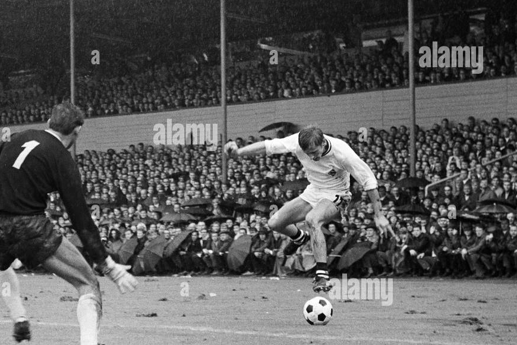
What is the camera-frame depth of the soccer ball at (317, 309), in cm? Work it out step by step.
Edges: (302, 310), (333, 310)
Real span parallel to the image plane: about 31.8 cm
Span in pixels = 333 - 302 = 31 px
Focal length: about 1100 px
Distance from the camera = focal length * real span / span in pixels = 1100 * 31.8 / 31 = 1128.4 cm
